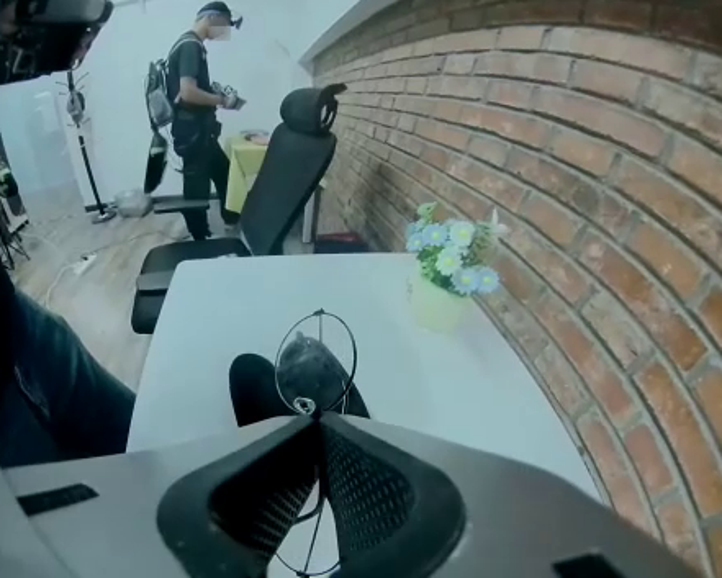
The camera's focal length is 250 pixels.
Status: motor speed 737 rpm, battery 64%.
Order the pot at <437, 305> and the spot at pixel <367, 221> by distance to the camera: which is closest? Answer in a sentence.
From the camera's viewpoint, the closer of the pot at <437, 305> and the spot at pixel <367, 221> is the pot at <437, 305>.

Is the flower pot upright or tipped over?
Upright

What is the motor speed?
The motor speed is 737 rpm.

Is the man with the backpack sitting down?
No, he's standing.

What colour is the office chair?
The office chair is black.

how much further is the spot at pixel <410, 230> than the spot at <254, 387> from the cam
Answer in a sentence.
From the viewpoint, the spot at pixel <410, 230> is farther than the spot at <254, 387> by approximately 20.0 cm.

Which one is deeper in the image, the spot at pixel <144, 218> or the spot at pixel <455, 239>? Answer in a sentence.
When the spot at pixel <455, 239> and the spot at pixel <144, 218> are compared by camera distance, the farther is the spot at pixel <144, 218>.

